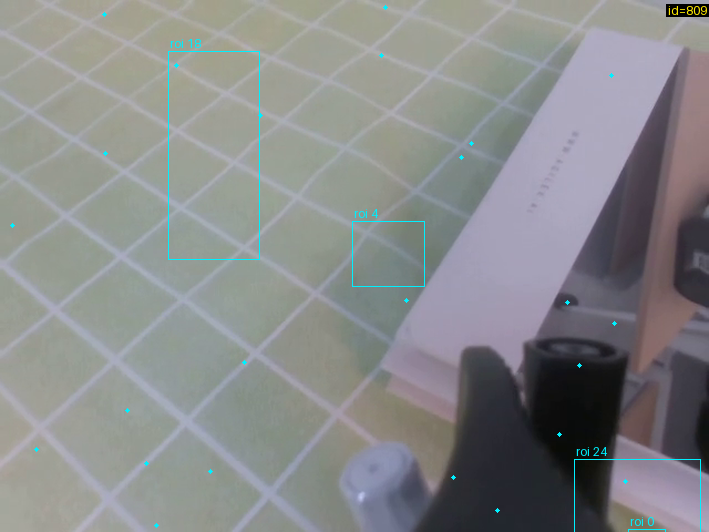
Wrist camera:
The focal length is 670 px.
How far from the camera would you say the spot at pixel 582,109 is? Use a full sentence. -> The z-distance from the camera to the spot at pixel 582,109 is 308 mm.
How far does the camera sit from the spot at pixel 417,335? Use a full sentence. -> The z-distance from the camera to the spot at pixel 417,335 is 247 mm.
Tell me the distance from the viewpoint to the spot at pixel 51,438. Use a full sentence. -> The camera sees the spot at pixel 51,438 at a depth of 274 mm.
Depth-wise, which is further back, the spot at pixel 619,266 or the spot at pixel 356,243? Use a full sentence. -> Seen from the camera, of the spot at pixel 619,266 and the spot at pixel 356,243 the further one is the spot at pixel 356,243.
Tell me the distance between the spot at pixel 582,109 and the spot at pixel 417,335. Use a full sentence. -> The estimated distance from the spot at pixel 417,335 to the spot at pixel 582,109 is 141 mm.
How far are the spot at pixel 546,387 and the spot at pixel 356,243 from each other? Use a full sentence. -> The direct distance between the spot at pixel 546,387 and the spot at pixel 356,243 works out to 214 mm.
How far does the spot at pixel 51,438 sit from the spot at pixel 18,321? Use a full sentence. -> A straight line from the spot at pixel 18,321 to the spot at pixel 51,438 would be 68 mm long.
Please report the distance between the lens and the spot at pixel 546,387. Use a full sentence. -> The spot at pixel 546,387 has a depth from the camera of 110 mm.
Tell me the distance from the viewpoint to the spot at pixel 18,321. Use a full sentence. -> The spot at pixel 18,321 has a depth from the camera of 314 mm.
